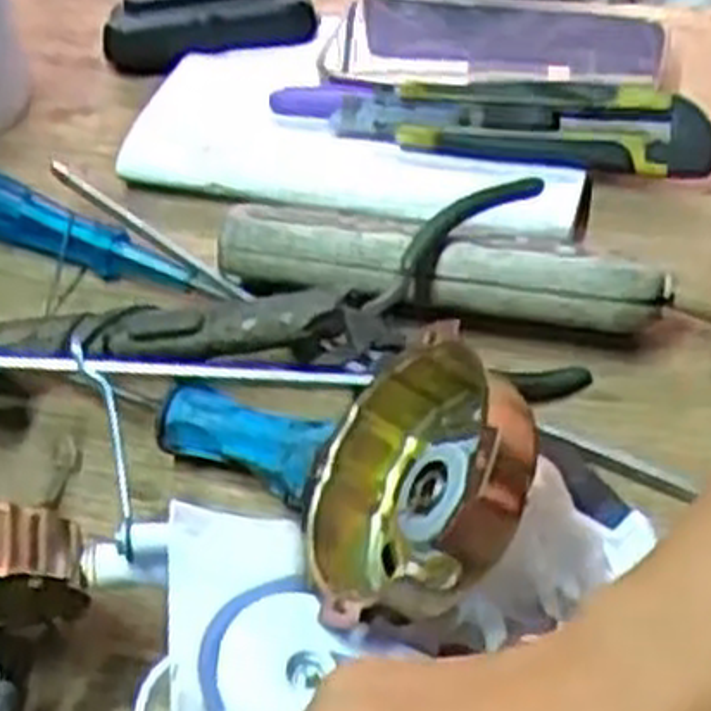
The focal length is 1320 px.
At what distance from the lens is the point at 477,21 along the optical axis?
26.36 inches

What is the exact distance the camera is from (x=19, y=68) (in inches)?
25.48

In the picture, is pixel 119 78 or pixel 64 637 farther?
pixel 119 78

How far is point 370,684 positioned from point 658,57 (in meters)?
0.451

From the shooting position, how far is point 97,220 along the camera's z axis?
1.882 feet

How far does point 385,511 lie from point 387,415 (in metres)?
0.032

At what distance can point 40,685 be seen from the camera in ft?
1.445

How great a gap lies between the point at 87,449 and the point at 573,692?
0.843 feet

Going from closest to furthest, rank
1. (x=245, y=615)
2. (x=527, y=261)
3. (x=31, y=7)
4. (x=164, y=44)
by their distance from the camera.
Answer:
(x=245, y=615) < (x=527, y=261) < (x=164, y=44) < (x=31, y=7)

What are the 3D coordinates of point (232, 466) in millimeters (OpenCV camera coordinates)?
(-46, 41, 488)

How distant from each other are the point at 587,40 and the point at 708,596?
421mm

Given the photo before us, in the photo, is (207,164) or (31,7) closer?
(207,164)

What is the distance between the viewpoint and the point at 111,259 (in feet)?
1.838

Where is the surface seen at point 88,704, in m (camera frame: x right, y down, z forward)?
(-0.088, 0.115, 0.434)

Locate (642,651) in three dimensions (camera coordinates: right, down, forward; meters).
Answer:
(0.064, 0.066, 0.296)

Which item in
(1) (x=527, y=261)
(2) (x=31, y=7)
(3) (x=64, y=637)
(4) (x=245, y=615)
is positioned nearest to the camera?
(4) (x=245, y=615)

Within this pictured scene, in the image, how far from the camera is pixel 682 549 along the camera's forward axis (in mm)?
310

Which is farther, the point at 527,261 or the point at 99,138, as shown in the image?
the point at 99,138

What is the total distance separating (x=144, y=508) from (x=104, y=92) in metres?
0.259

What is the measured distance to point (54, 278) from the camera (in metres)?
0.567

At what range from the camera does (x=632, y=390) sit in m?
0.517

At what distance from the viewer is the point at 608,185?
0.591 meters

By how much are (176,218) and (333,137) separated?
8.2 cm
